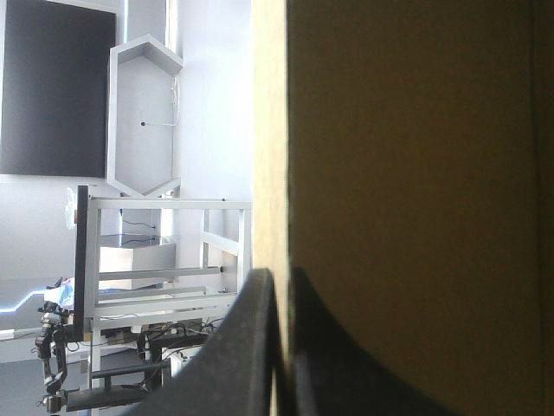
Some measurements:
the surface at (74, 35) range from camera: 14 ft
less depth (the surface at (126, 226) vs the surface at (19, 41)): the surface at (19, 41)
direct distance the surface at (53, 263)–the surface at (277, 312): 17 ft
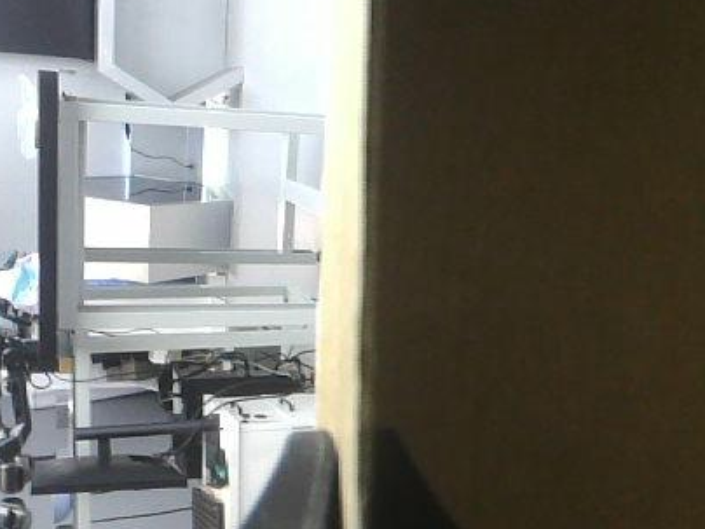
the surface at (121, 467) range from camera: 7 ft
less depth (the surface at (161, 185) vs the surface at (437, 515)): the surface at (437, 515)
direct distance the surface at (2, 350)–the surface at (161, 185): 9 ft
